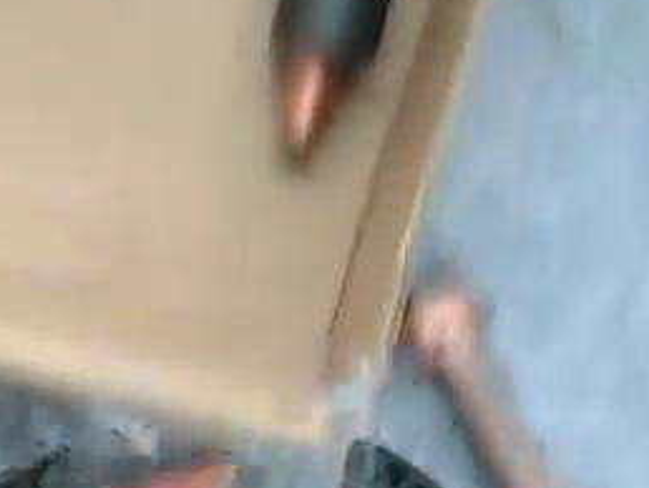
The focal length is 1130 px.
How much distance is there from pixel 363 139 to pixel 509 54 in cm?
2.8

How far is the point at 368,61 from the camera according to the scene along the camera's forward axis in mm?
186

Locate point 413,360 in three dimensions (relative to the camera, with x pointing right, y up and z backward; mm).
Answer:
(16, -21, -202)

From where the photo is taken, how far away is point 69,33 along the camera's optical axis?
195 mm

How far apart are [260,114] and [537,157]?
0.156 feet

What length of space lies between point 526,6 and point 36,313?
97 millimetres

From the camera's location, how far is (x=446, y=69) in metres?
0.160

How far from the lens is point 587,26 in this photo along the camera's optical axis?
19.9 centimetres

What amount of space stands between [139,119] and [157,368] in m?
0.058

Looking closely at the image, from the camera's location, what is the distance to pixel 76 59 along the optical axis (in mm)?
195

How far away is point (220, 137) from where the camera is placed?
7.75 inches

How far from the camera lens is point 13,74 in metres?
0.195

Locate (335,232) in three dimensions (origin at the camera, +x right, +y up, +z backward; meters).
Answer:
(0.002, 0.002, -0.198)

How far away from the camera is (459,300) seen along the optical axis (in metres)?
0.188

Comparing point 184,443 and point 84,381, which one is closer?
point 84,381

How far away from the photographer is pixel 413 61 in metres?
0.195

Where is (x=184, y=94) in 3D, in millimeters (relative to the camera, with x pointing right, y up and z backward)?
(-24, 26, -196)

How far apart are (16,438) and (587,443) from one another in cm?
10.1

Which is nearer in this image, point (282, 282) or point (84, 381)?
point (84, 381)
